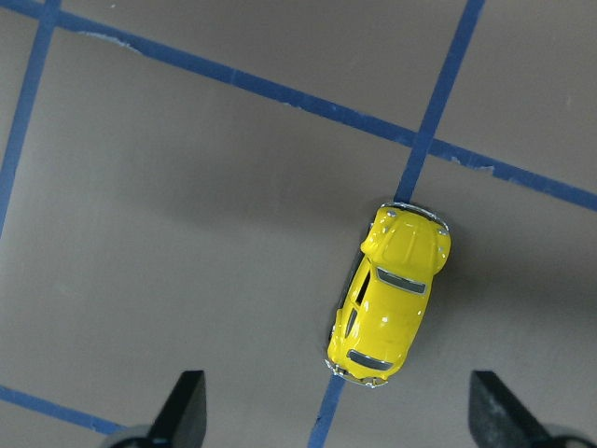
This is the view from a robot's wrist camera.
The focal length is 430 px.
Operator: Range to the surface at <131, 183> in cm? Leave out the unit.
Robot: 26.3
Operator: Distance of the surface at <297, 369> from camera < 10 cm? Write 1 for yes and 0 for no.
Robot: 0
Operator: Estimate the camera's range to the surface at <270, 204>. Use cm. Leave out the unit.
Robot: 26.3
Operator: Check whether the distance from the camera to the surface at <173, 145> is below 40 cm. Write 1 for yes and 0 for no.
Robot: 1
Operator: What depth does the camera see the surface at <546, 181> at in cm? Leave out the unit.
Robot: 25.7
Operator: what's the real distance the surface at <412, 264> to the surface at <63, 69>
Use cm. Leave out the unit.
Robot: 23.3
